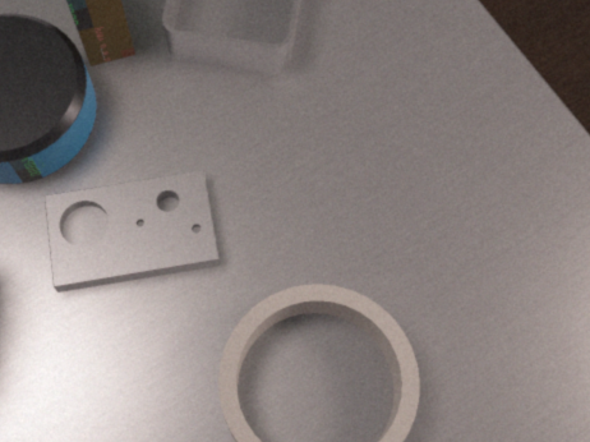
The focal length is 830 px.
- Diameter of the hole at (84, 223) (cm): 2.5 centimeters
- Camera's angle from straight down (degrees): 21°
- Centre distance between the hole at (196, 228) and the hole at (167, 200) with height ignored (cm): 2.1 centimeters
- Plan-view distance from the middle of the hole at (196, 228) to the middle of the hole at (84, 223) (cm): 5.7 centimeters
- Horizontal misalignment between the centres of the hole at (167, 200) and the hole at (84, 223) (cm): 4.4 centimeters
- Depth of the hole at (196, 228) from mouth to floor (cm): 0.4 centimeters
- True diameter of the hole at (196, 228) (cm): 0.5 centimeters
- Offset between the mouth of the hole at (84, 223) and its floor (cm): 0.8 centimeters
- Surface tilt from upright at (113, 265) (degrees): 90°
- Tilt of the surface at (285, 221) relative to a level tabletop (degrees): 0°
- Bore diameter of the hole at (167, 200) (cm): 1.2 centimeters
